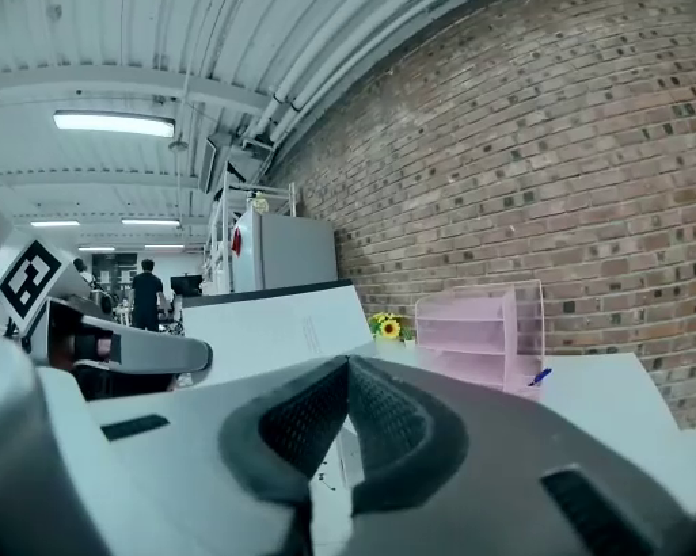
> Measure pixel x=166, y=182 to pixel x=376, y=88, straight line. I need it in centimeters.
Pixel x=166, y=182 and pixel x=376, y=88 are 323.9 cm apart.
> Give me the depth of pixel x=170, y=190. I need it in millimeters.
Looking through the camera, pixel x=170, y=190 is about 2596 mm away.
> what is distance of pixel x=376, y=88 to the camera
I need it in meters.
Seen from the camera, pixel x=376, y=88 lies at a depth of 0.966 m.
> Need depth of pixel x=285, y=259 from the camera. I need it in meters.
The range from the camera to pixel x=285, y=259 is 1.048 m.
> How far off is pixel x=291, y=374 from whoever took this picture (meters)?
The depth of pixel x=291, y=374 is 0.184 m.
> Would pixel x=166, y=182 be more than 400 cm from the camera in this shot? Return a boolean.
False
